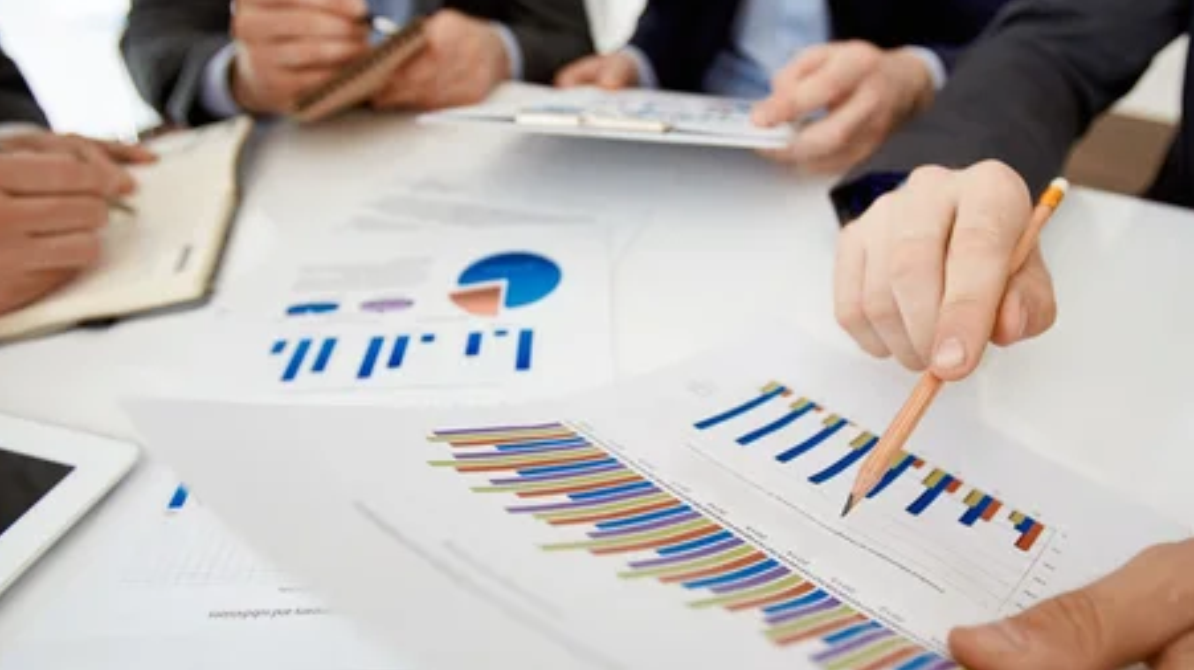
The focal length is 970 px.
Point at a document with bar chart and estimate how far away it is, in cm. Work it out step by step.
Position in the image: (427, 313)
Endpoints: (210, 340), (607, 297)
Span in pixels = √((607 − 210)² + (340 − 297)²) = 399 px
True span ≈ 21.6 cm
Depth = focal length × true span ÷ span in pixels = 970 × 21.6 ÷ 399 = 52.5 cm
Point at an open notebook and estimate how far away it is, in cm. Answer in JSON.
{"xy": [141, 242], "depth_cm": 59.5}
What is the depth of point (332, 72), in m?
0.748
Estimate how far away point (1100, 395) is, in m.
0.464
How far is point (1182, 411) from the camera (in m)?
0.454
